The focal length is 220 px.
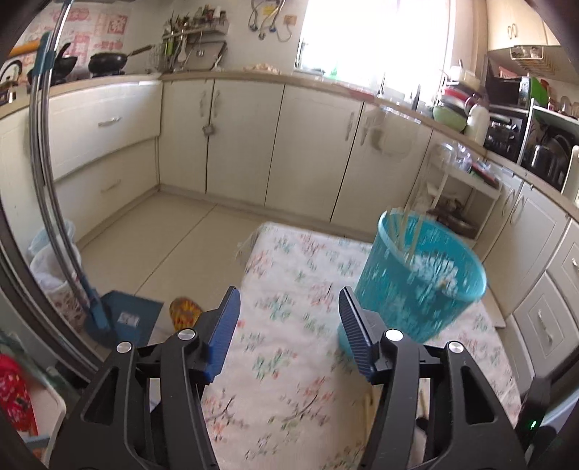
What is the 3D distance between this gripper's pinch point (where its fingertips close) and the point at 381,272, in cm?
9.4

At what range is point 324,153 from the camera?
3.316ft

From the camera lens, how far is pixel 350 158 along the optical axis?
0.998 metres

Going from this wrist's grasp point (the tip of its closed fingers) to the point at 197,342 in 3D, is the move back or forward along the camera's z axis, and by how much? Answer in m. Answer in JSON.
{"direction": "back", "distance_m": 0.060}

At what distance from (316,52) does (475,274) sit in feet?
5.384

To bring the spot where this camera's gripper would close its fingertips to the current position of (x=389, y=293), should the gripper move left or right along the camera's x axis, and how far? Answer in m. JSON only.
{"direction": "right", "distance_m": 0.086}

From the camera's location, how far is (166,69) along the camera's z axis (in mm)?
1118

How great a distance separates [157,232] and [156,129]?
607mm

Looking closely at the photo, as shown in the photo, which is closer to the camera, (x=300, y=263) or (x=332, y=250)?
(x=300, y=263)

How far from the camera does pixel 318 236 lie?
17.03 inches

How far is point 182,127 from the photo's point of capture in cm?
103.2

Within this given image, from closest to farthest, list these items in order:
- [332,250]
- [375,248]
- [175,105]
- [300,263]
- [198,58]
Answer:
[375,248], [300,263], [332,250], [175,105], [198,58]

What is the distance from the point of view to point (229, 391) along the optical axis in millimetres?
178

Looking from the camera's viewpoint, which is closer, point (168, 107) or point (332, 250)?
point (332, 250)

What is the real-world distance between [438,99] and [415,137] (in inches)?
28.71

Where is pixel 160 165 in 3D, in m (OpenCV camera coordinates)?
(-0.799, -0.438, 1.183)

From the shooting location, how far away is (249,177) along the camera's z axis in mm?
1153

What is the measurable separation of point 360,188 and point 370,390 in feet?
3.275

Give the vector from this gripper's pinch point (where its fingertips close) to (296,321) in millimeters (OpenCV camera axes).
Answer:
(11, 77, 141)

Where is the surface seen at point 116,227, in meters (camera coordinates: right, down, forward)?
(-0.929, -0.042, 0.943)

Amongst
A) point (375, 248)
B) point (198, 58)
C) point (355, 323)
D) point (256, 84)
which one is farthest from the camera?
point (198, 58)

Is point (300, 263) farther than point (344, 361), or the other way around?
point (300, 263)

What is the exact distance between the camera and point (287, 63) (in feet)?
3.950

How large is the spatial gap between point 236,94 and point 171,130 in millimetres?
443

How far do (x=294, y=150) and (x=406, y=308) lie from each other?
0.995 metres

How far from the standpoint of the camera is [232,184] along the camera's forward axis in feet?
3.912

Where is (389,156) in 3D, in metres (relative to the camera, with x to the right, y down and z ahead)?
(0.487, -0.377, 0.948)
